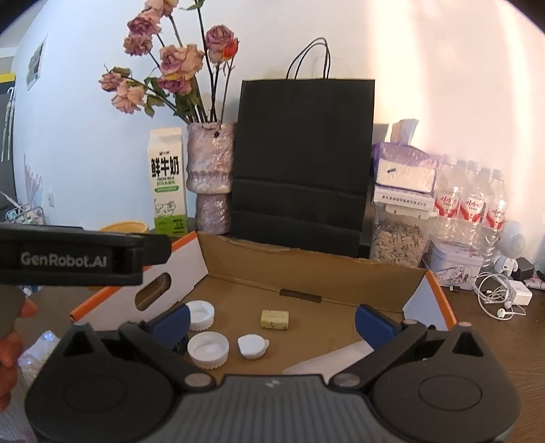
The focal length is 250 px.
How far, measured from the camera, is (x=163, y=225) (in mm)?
513

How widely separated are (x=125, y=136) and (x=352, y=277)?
819 mm

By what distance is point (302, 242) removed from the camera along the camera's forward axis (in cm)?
47.6

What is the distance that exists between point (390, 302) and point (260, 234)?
0.286m

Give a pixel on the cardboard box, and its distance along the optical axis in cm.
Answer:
(307,269), 33.2 cm

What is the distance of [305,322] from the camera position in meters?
0.300

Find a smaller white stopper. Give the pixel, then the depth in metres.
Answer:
[252, 345], 0.244 metres

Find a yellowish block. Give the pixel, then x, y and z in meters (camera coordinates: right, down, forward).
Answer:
[275, 319], at (0.002, 0.085, 0.286)

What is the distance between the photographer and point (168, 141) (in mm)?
457

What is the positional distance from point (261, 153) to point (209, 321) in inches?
12.40

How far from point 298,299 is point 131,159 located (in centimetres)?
72.5

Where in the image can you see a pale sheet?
(326, 362)

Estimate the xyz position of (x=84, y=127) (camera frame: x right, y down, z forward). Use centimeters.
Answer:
(-80.1, -50.3, 75.9)

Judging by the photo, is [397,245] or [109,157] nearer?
[397,245]

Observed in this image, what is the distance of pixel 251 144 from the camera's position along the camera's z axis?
449mm

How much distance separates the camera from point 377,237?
420 mm

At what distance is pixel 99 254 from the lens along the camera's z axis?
0.089 m

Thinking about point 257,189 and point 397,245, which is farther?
point 257,189

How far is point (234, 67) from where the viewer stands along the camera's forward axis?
49.7cm

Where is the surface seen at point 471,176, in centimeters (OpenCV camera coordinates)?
(40.1, -14.3, 38.4)

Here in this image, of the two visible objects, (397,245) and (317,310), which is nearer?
(317,310)
